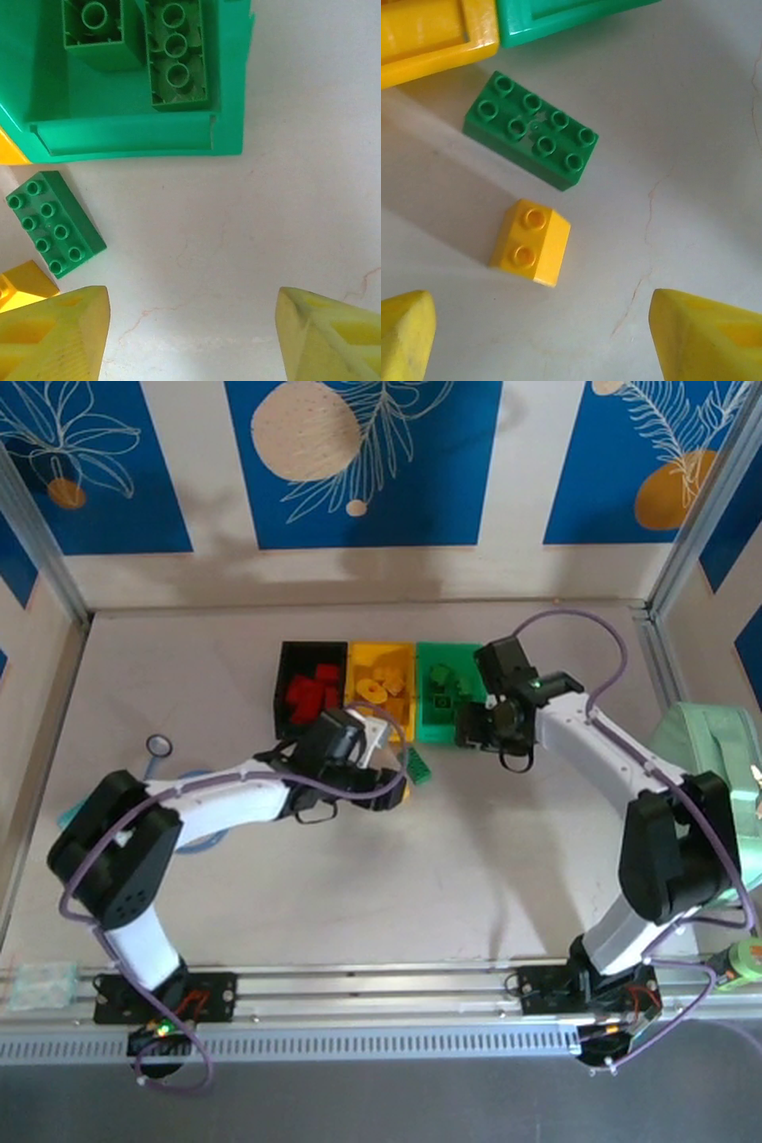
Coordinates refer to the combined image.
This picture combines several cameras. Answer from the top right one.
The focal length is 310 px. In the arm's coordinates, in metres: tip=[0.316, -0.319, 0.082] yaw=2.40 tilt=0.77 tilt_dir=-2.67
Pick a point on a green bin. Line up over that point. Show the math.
Green bin: at (560, 16)
Going straight down, the gripper lands at: (500, 294)
Offset right in the picture ≈ 0.019 m
Offset up in the picture ≈ 0.133 m
Picture right, in the arm's axes = (cos(yaw), sin(yaw)) = (cos(2.40), sin(2.40)) = (-0.737, 0.675)
Picture up, in the arm's axes = (-sin(yaw), cos(yaw)) = (-0.675, -0.737)
Move = offset right × picture right + offset up × picture up = 0.019 × (-0.737, 0.675) + 0.133 × (-0.675, -0.737) = (-0.104, -0.085) m
Target = tip + move = (0.316, -0.319) + (-0.104, -0.085) = (0.212, -0.404) m
Distance to move = √((-0.104)² + (-0.085)²) = 0.134 m
Lined up before moving (within 0.02 m)? 0.134 ≥ 0.02, so no
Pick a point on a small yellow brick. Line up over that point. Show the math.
Small yellow brick: at (530, 243)
Going straight down, the gripper lands at: (500, 294)
Offset right in the picture ≈ 0.007 m
Offset up in the picture ≈ 0.022 m
Picture right, in the arm's axes = (cos(yaw), sin(yaw)) = (cos(2.40), sin(2.40)) = (-0.737, 0.675)
Picture up, in the arm's axes = (-sin(yaw), cos(yaw)) = (-0.675, -0.737)
Move = offset right × picture right + offset up × picture up = 0.007 × (-0.737, 0.675) + 0.022 × (-0.675, -0.737) = (-0.020, -0.011) m
Target = tip + move = (0.316, -0.319) + (-0.020, -0.011) = (0.296, -0.330) m
Distance to move = √((-0.020)² + (-0.011)²) = 0.023 m
Lined up before moving (within 0.02 m)? 0.023 ≥ 0.02, so no
